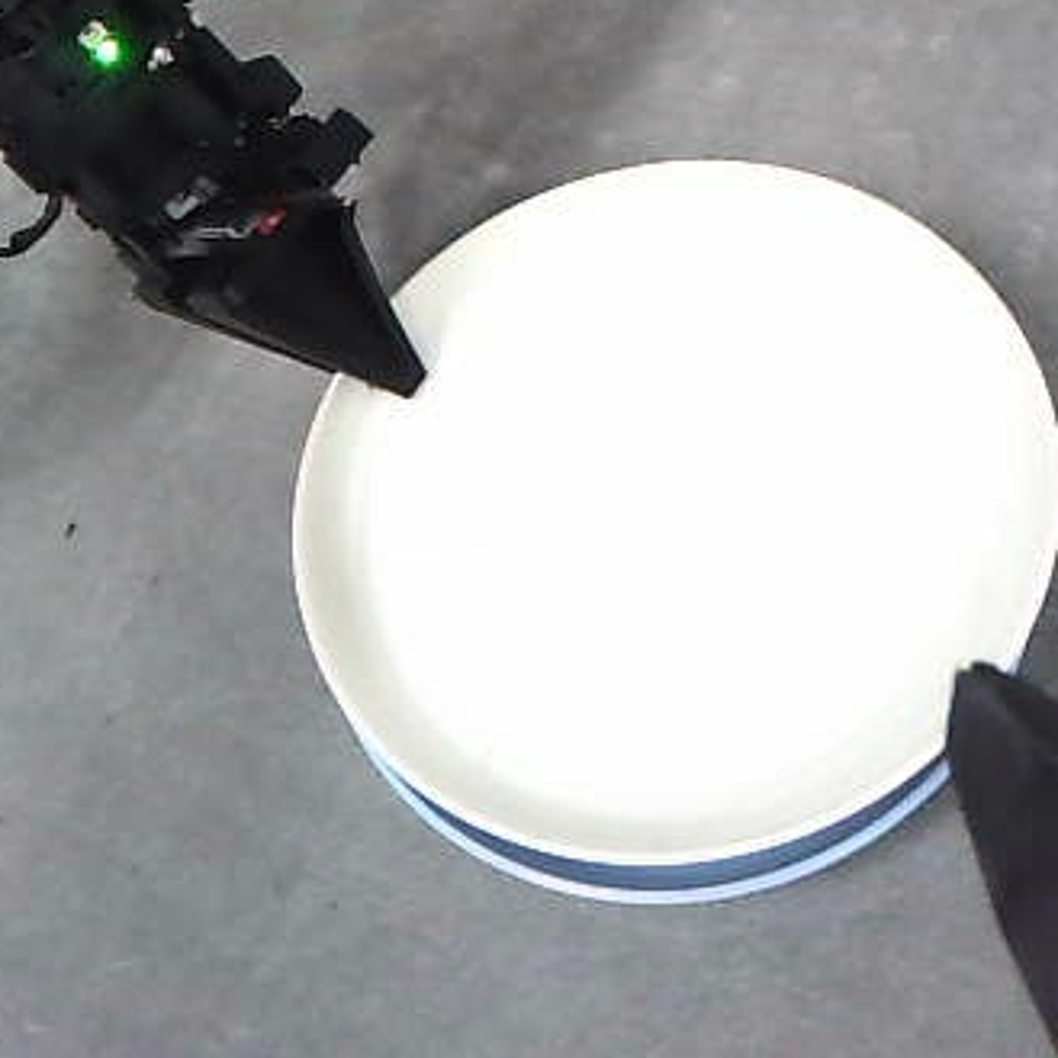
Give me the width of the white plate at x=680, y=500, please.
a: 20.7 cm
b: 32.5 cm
a

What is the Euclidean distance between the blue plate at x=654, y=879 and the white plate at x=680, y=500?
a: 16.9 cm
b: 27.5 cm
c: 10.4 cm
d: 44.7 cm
c

